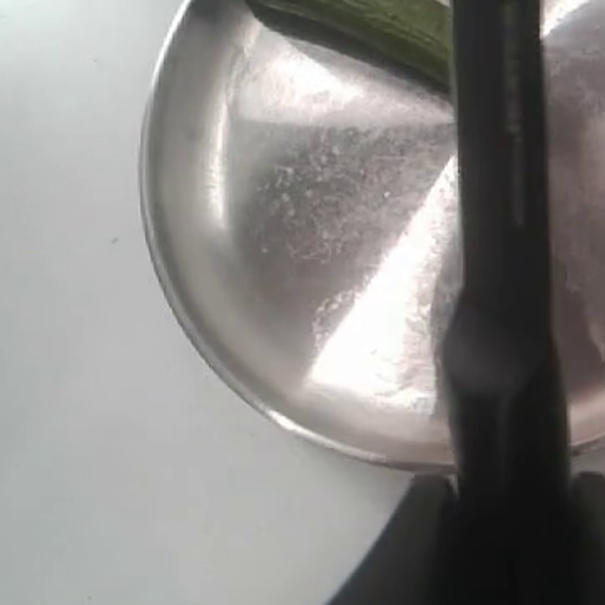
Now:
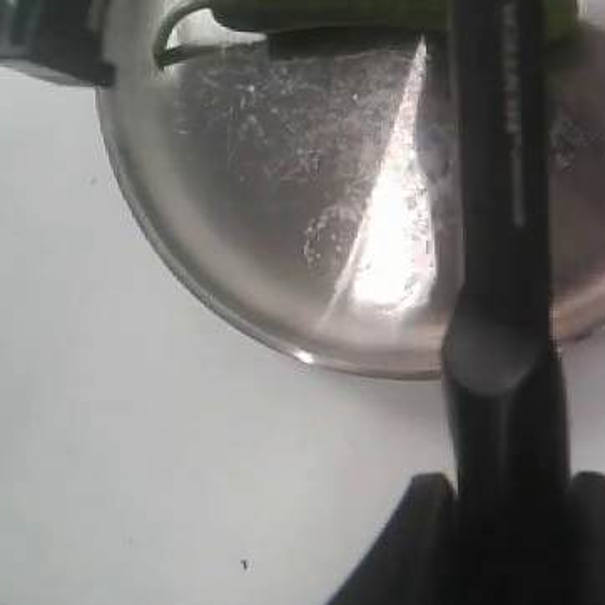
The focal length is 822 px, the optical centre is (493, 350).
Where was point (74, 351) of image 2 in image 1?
[63, 388]
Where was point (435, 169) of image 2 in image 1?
[450, 273]
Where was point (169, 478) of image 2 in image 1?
[136, 530]
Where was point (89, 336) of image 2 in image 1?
[82, 376]
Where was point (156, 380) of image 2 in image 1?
[141, 429]
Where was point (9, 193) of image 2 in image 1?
[29, 224]
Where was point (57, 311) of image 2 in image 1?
[54, 346]
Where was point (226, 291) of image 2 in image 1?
[230, 355]
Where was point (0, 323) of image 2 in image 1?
out of view
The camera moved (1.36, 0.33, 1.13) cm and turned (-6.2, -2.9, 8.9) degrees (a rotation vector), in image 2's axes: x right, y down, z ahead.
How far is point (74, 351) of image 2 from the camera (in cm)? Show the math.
Same point in image 1: (63, 388)
Lens distortion: small
Corrected for the turn = (63, 388) rotated by (6.2, 2.9, -8.9) degrees = (120, 361)
Parallax in x = 120 − 74 = 46 px
Pixels from centre = 120 − 493 = -373 px
Depth = (focal length × move right − pixels from centre × move ahead) / parallax = (822 × 1.36 − (-373) × 1.13) / 46 = (1117.92 − (-421.49)) / 46 = 1539.41 / 46 = 33.5 cm
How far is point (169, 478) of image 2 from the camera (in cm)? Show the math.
Same point in image 1: (136, 530)
Lens distortion: small
Corrected for the turn = (136, 530) rotated by (6.2, 2.9, -8.9) degrees = (215, 484)
Parallax in x = 215 − 169 = 46 px
Pixels from centre = 215 − 493 = -278 px
Depth = (focal length × move right − pixels from centre × move ahead) / parallax = (822 × 1.36 − (-278) × 1.13) / 46 = (1117.92 − (-314.14)) / 46 = 1432.06 / 46 = 31.1 cm
